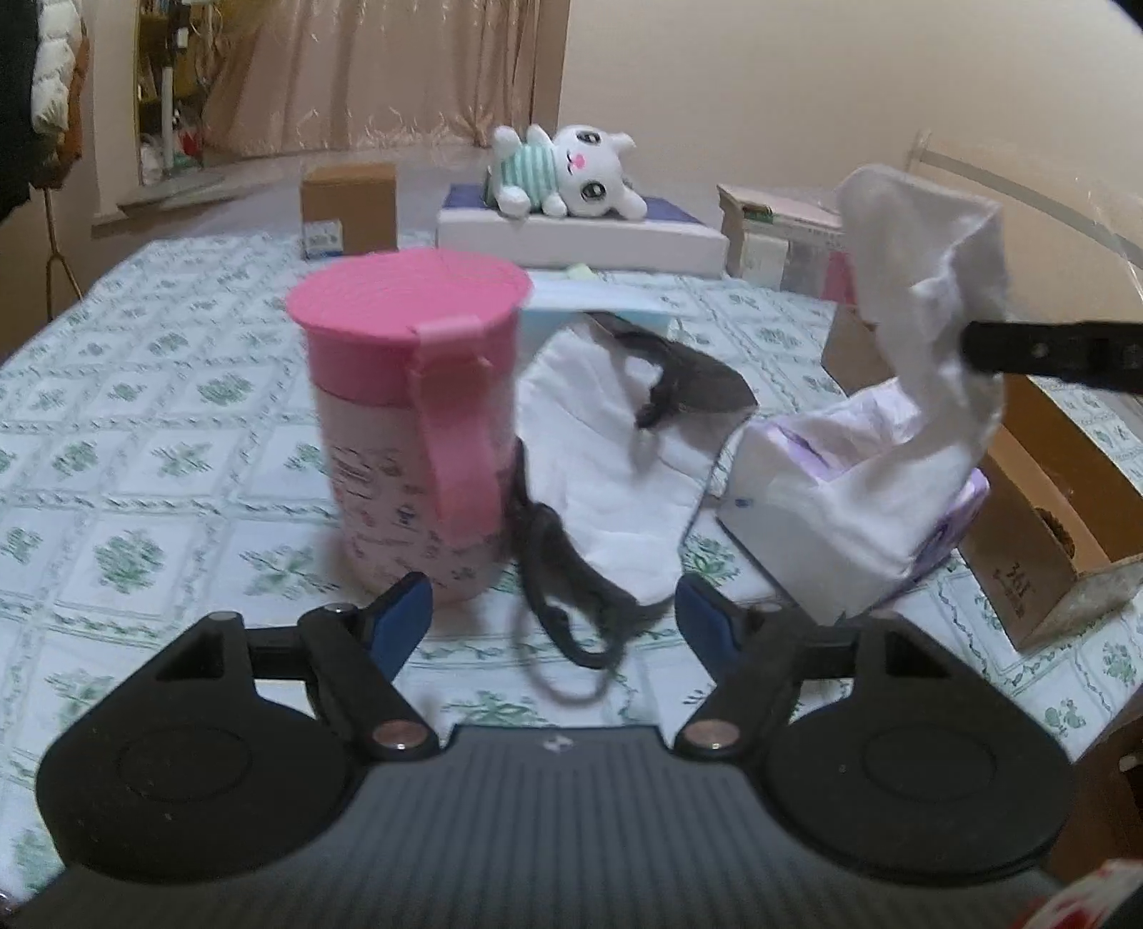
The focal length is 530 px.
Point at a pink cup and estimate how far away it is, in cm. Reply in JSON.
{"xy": [411, 336], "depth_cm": 14.9}
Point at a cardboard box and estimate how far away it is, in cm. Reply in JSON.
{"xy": [347, 201], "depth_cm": 56.4}
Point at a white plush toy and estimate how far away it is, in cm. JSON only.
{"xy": [573, 172], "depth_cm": 55.6}
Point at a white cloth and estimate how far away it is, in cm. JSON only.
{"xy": [843, 540], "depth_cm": 20.2}
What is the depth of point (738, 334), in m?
0.499
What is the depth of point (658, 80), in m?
1.192
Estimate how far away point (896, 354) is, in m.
0.181
